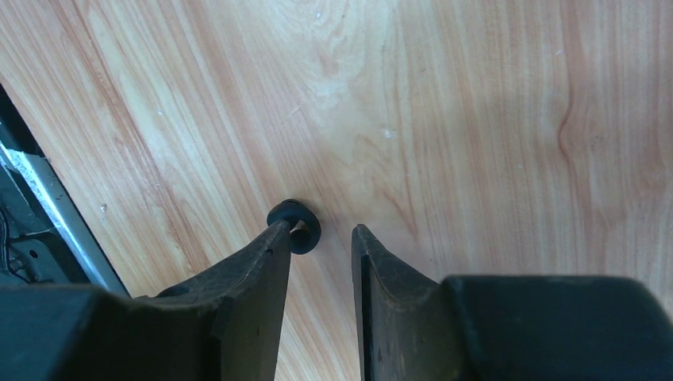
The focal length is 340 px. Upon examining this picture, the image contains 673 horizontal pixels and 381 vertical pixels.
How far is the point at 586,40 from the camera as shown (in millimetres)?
111

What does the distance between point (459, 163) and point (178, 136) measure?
12.8 cm

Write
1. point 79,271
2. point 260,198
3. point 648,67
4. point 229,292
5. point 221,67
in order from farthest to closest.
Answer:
point 79,271
point 260,198
point 221,67
point 648,67
point 229,292

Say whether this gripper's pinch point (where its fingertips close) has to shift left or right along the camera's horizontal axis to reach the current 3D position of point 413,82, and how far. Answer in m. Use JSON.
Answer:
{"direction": "right", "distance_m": 0.036}

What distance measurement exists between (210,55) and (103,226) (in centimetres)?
12.9

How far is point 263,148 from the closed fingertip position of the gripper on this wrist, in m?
0.04

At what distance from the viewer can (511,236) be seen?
5.64 inches

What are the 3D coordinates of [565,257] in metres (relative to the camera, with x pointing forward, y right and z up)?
(0.141, 0.097, -0.029)

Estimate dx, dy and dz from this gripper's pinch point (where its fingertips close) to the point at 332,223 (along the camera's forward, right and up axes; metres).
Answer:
(0.012, 0.006, 0.002)

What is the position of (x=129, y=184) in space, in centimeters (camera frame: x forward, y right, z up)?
(18.2, -10.9, 0.2)

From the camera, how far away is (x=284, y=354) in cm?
20.7

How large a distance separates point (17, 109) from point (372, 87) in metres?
0.19

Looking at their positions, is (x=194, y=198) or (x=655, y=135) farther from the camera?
(x=194, y=198)

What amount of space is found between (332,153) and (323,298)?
8.1cm

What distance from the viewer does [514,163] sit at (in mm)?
131

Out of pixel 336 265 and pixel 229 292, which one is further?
pixel 336 265

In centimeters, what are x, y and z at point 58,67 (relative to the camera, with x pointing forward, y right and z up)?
(16.3, -13.3, 5.8)

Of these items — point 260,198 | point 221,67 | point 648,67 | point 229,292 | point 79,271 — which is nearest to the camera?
point 229,292

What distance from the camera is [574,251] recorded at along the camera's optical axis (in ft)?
0.46

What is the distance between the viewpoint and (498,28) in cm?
11.5

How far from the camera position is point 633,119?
116 mm

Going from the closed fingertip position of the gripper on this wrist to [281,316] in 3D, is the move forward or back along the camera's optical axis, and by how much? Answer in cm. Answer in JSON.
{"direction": "back", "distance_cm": 2.2}

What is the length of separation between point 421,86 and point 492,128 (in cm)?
3.1

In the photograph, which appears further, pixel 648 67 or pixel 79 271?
pixel 79 271

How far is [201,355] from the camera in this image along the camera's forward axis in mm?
57

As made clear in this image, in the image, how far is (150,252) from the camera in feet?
0.65

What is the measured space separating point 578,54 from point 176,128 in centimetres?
16.4
